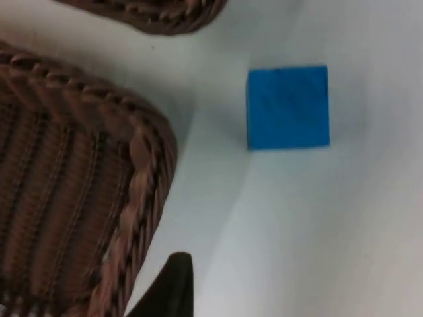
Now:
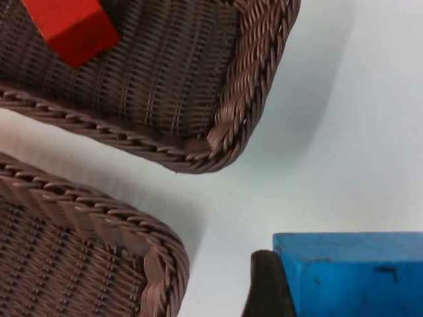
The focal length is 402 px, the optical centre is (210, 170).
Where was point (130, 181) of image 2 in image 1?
[110, 62]
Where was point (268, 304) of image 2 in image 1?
on the gripper
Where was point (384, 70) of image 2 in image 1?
out of view
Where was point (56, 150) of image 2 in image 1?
[23, 28]
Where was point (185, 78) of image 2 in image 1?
out of view
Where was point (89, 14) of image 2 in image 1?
out of view
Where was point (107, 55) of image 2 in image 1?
out of view
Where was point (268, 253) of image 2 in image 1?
on the gripper
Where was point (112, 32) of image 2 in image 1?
out of view
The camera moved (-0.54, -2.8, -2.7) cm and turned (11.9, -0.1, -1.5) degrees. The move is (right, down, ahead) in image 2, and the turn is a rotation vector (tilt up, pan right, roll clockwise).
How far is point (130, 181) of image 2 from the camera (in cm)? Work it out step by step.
Same point in image 1: (110, 62)
Lens distortion: small
With the camera's turn undone = (110, 62) rotated by (-11.9, 0.1, 1.5) degrees = (116, 146)
Shift in y = 146 - 181 = -35 px
Pixels from centre = 146 - 170 = -24 px
Depth = (focal length · move down - pixels from centre · move ahead) / shift = (402 · (-2.8) - (-24) · (-2.7)) / (-35) = (-1125.6 - 64.8) / (-35) = -1190.4 / (-35) = 34.0 cm
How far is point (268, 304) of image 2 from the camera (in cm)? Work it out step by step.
Same point in image 1: it moves with the camera, so can't triangulate
Estimated depth ≈ 8.5 cm
